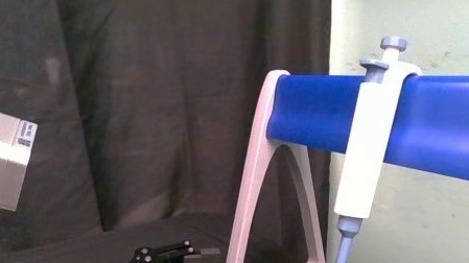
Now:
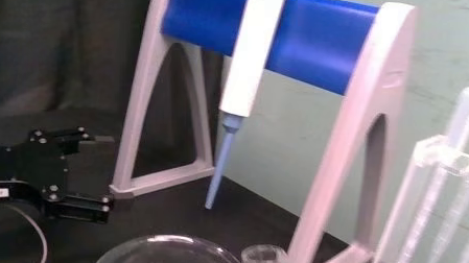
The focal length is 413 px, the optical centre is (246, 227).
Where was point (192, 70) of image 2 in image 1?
[300, 170]
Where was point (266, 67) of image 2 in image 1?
[385, 160]
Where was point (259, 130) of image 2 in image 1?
[373, 222]
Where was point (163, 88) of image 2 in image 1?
[271, 187]
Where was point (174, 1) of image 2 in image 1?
[279, 106]
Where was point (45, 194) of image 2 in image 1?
out of view
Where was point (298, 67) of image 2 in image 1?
[426, 157]
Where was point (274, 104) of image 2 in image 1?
[388, 194]
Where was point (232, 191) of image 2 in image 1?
out of view
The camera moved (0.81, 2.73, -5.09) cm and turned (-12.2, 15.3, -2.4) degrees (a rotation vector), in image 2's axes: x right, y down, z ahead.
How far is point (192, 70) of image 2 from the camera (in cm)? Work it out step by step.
Same point in image 1: (300, 170)
Lens distortion: small
With the camera's turn undone = (300, 170) rotated by (12.2, -15.3, 2.4) degrees = (193, 76)
Disparity in y = 76 − 70 = 6 px, too small to triangulate
Depth ≈ 53.0 cm
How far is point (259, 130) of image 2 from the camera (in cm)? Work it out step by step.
Same point in image 1: (373, 222)
Lens distortion: small
With the camera's turn undone = (373, 222) rotated by (12.2, -15.3, 2.4) degrees = (262, 137)
Disparity in y = 137 − 130 = 7 px, too small to triangulate
Depth ≈ 95.6 cm
